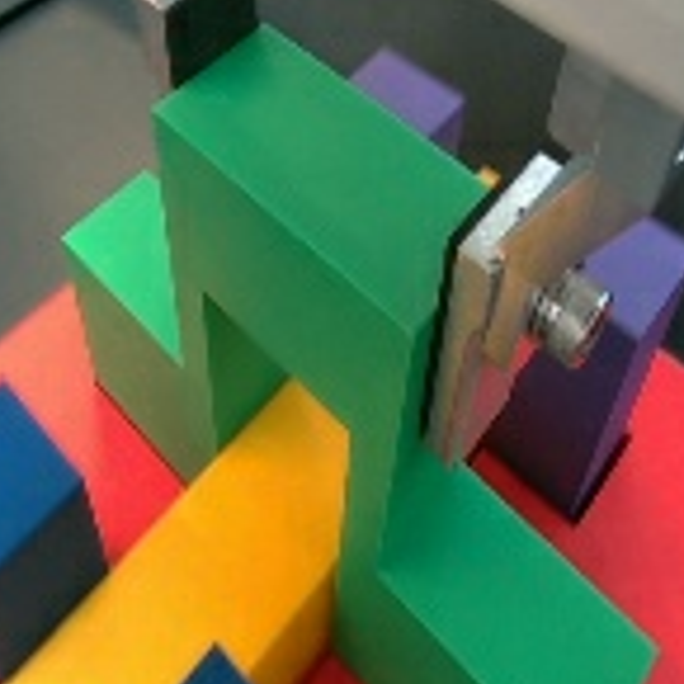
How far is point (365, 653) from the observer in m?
0.17

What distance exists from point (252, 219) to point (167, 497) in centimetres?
9.6

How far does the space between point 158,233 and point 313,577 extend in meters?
0.09

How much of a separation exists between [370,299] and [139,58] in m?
0.34

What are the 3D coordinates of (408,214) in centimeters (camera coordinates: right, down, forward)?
(1.1, -1.6, 13.1)

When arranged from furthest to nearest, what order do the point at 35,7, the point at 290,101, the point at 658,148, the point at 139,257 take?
the point at 35,7, the point at 139,257, the point at 290,101, the point at 658,148

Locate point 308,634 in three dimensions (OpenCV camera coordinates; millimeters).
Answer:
(-8, 52, 172)

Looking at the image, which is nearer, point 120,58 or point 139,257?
point 139,257

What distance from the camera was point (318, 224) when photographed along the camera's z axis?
128 mm

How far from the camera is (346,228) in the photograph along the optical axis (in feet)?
0.42

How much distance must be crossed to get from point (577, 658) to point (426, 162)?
0.08 m

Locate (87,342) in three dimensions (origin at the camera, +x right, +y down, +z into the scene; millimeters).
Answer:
(-78, 0, 222)

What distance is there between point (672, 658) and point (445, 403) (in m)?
0.11

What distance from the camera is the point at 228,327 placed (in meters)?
0.17

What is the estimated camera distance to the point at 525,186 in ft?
0.38

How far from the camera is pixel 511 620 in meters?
0.15

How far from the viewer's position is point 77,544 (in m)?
0.15

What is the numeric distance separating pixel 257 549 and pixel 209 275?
4.9 centimetres

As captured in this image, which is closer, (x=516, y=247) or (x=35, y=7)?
(x=516, y=247)

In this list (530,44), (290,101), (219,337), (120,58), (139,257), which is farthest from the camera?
(120,58)

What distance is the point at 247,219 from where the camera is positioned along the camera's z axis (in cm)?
13.5

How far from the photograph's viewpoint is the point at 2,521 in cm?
13.9

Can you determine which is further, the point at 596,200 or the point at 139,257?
the point at 139,257
